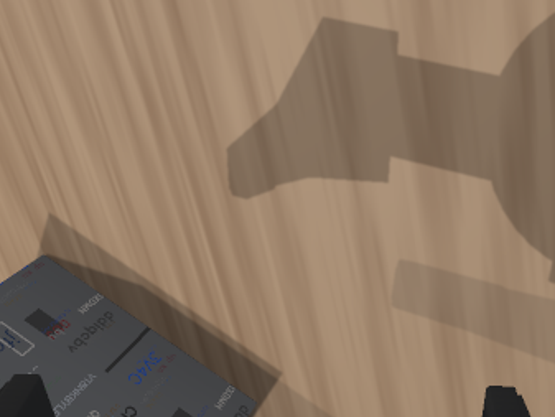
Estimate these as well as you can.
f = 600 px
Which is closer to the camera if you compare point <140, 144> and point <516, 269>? point <516, 269>
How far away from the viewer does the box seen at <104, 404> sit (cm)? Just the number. 21.0
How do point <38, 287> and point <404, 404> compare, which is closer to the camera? point <404, 404>
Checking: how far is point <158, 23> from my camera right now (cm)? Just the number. 17.6
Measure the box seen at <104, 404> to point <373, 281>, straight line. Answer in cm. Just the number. 9.8
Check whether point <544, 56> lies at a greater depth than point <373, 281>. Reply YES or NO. NO.
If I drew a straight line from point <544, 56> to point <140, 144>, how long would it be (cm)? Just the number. 12.6
